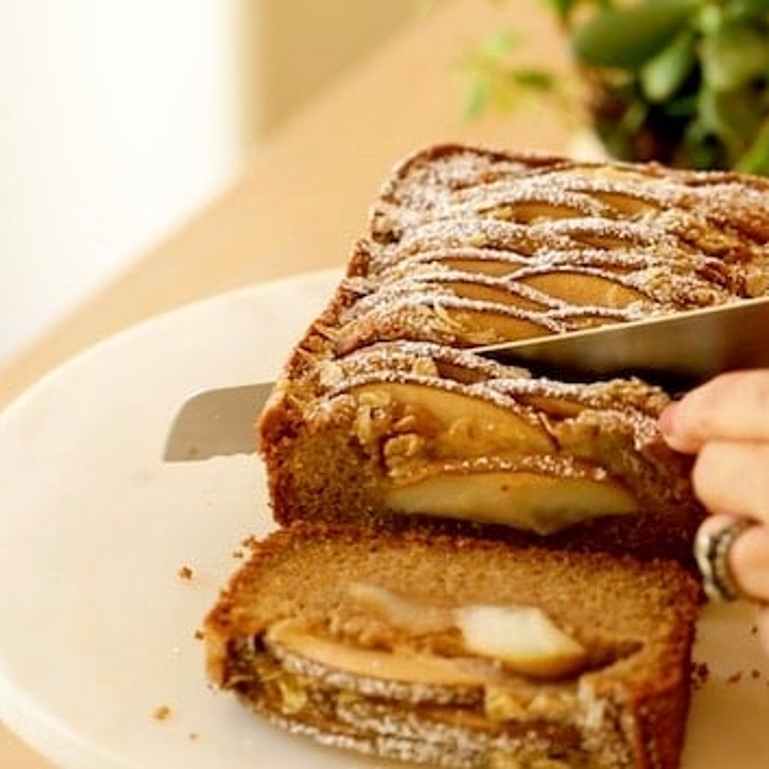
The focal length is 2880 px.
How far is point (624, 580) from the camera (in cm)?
74.6
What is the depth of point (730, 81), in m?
0.924
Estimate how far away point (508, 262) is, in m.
0.803
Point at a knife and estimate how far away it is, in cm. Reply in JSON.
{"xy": [667, 347], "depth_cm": 76.4}
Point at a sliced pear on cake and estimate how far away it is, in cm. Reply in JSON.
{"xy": [513, 495], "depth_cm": 75.4}
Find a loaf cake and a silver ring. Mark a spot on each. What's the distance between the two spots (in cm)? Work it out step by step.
Loaf cake: pixel (499, 286), depth ≈ 79.1 cm
Silver ring: pixel (717, 558), depth ≈ 68.3 cm
Offset across the image ≈ 8.7 cm
Depth offset = 79.1 - 68.3 = 10.8 cm
Total distance = sqrt(offset across the image^2 + depth offset^2) = sqrt(8.7^2 + 10.8^2) = 13.9 cm
